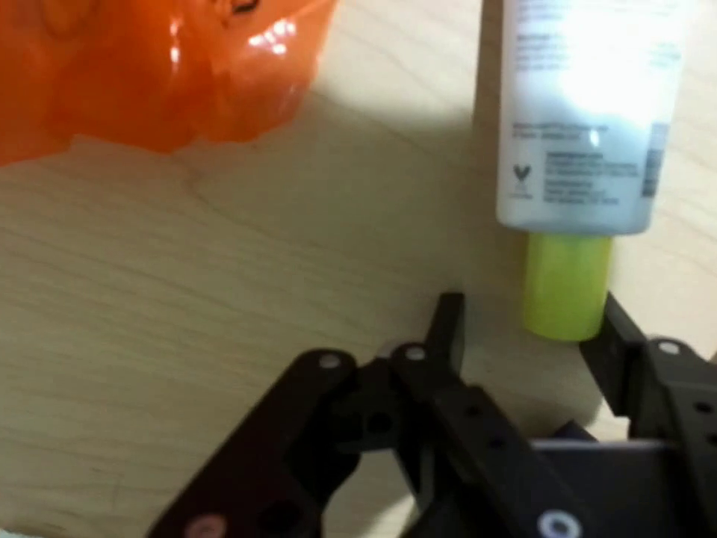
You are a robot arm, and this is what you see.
Would the centre of the photo get closer to the bottle near (591, 49) if the bottle near (591, 49) were nudged slightly leftward?
yes
Starting at the middle of the photo, does the path to the yellow-green cap near (567, 258) head away from or towards the left border?
away from
From which side should air be blown at the yellow-green cap near (567, 258) to move it toward the photo's middle, right or left?
right
